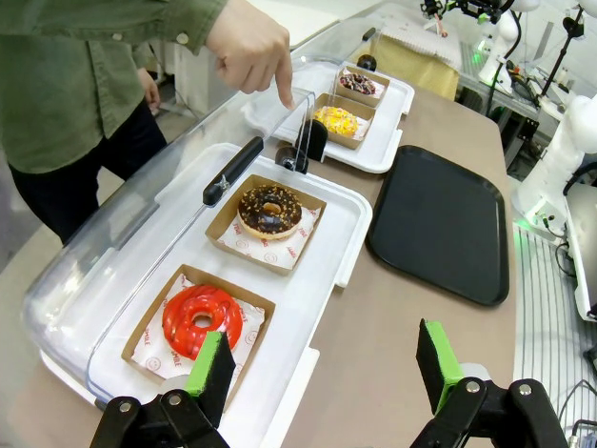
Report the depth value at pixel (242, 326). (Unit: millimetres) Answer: Around 379 mm.
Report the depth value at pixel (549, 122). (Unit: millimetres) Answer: Around 1569 mm.
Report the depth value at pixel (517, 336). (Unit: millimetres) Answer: Around 599 mm.
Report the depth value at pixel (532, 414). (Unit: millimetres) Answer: Around 67 mm.
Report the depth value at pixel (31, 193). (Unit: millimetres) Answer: Around 499 mm.
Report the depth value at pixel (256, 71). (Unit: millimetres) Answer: Around 314 mm.
